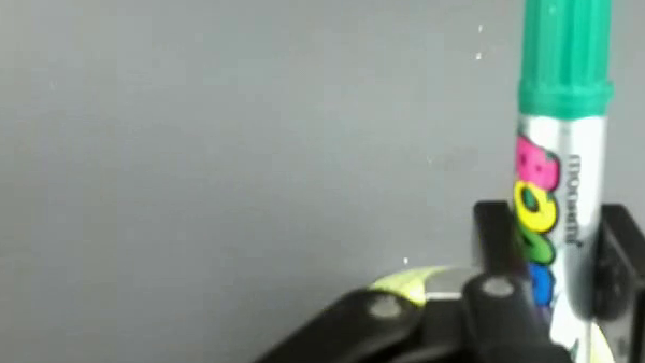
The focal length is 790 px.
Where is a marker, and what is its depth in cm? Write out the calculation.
Pixel: (564, 64)
Edges: (516, 149), (603, 156)
Size in pixels = √((603 − 516)² + (156 − 149)²) = 87 px
Actual size ≈ 1.7 cm
Depth = focal length × actual size / size in pixels = 790 × 1.7 / 87 = 15.4 cm
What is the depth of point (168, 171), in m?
0.317
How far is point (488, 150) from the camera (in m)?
0.344
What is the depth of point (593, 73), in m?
0.151
